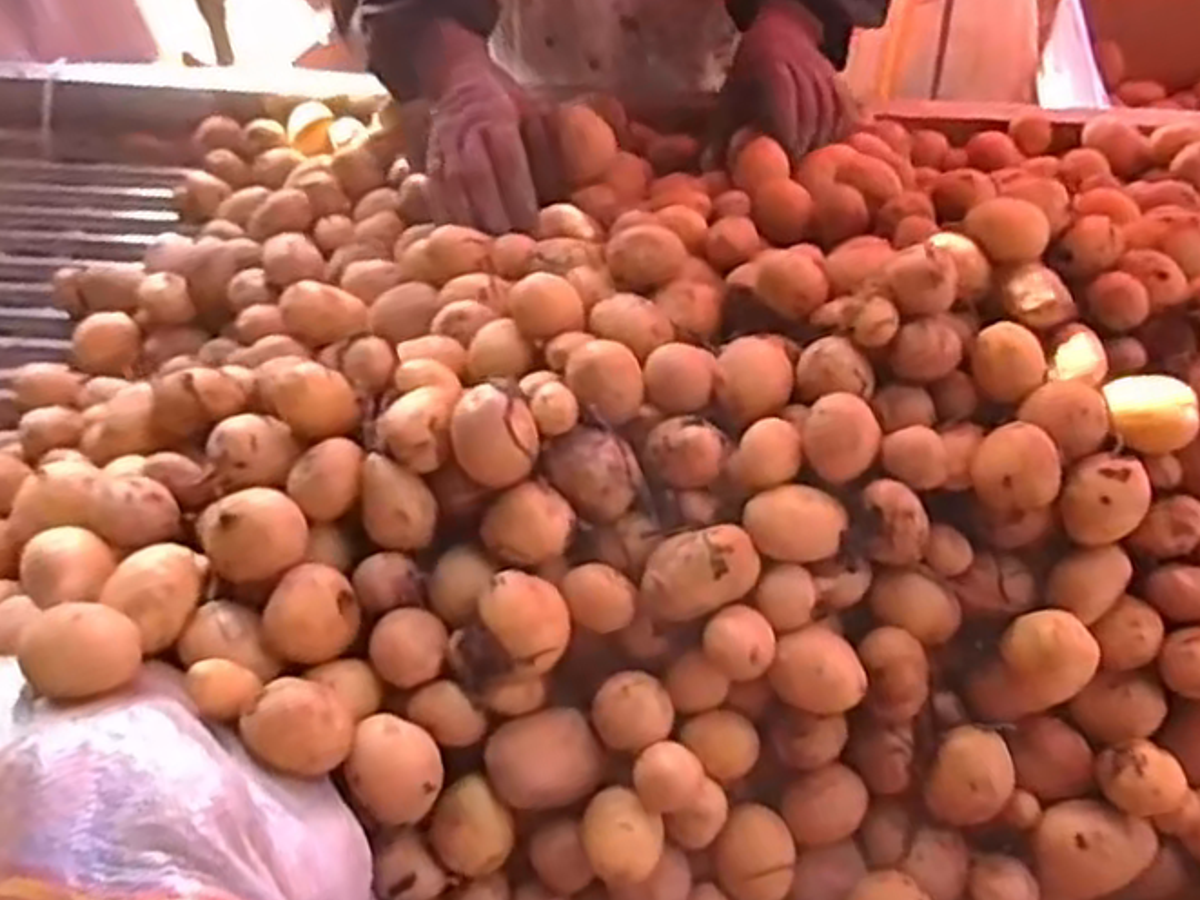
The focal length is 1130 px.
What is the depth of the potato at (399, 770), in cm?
56.1
